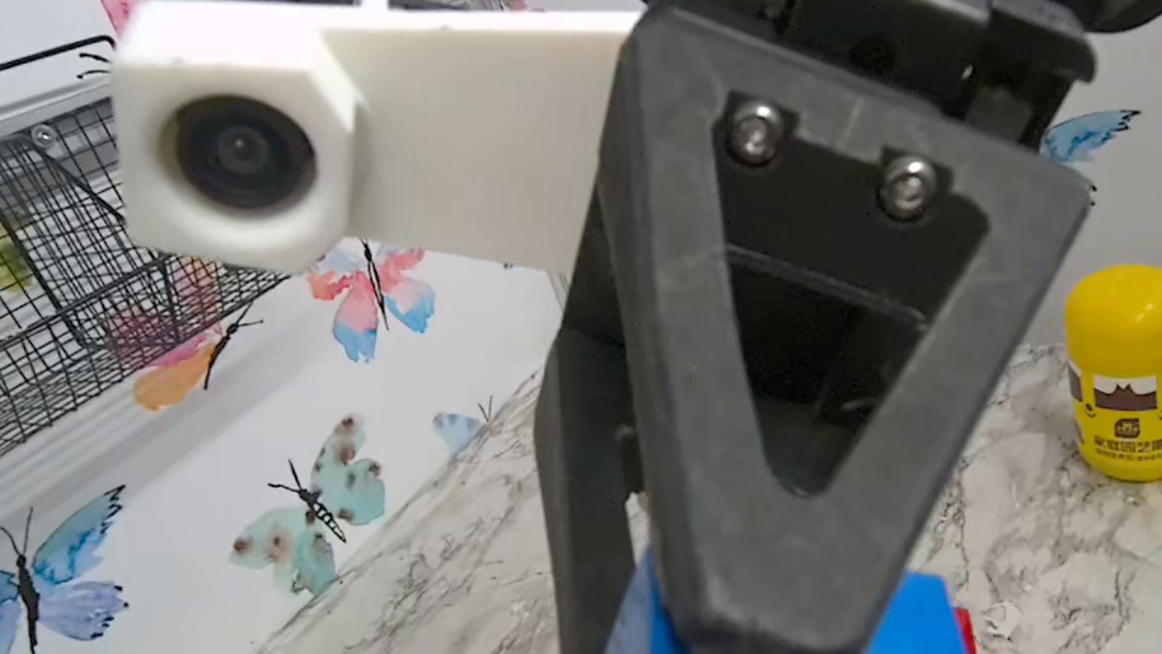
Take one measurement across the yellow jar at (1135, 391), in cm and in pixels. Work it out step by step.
True span ≈ 12.8 cm
Opposite edges: (1124, 266), (1144, 480)
Apparent span = √((1144 - 1124)² + (480 - 266)²) = 215 px
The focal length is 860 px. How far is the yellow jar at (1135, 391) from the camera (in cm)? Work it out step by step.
Distance from the camera = focal length · true span / apparent span = 860 · 12.8 / 215 = 51.2 cm
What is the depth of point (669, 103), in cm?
9.5
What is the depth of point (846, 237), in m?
0.101
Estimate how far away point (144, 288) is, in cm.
58.4
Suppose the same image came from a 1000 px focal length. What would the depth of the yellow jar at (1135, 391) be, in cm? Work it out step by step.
Distance from the camera = focal length · true span / apparent span = 1000 · 12.8 / 215 = 59.5 cm
